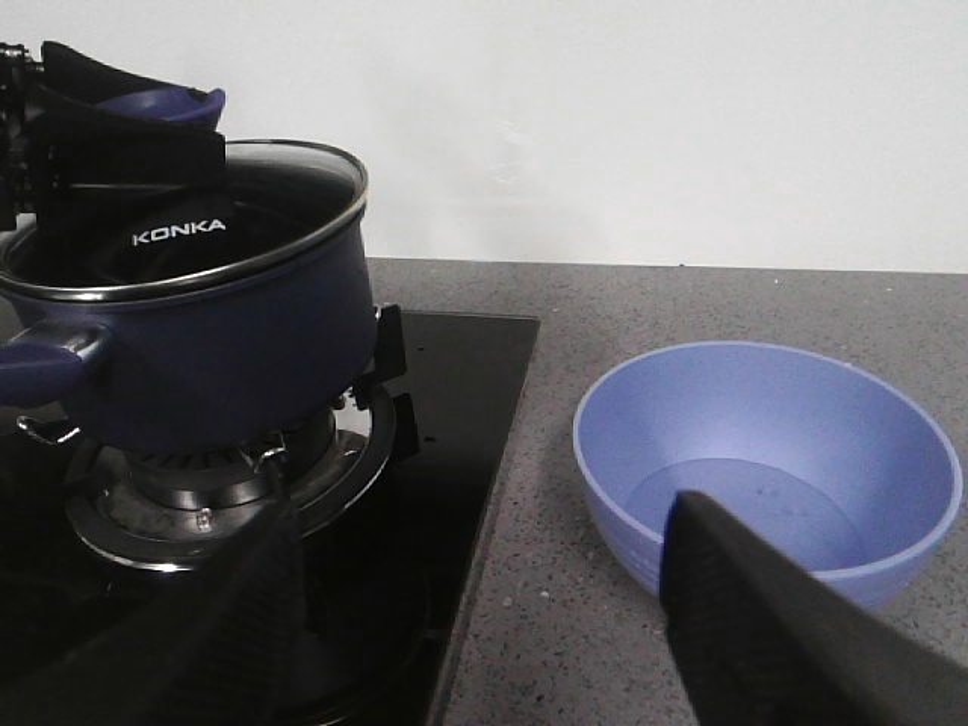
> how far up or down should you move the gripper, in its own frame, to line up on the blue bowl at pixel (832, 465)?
106 mm down
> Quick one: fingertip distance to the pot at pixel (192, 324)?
Roughly 217 mm
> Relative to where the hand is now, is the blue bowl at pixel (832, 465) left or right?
Right
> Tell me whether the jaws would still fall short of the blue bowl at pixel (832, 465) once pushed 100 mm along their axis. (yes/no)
Yes
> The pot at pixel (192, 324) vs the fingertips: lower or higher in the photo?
Higher
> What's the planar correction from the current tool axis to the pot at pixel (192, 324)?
115 mm left, then 24 mm down
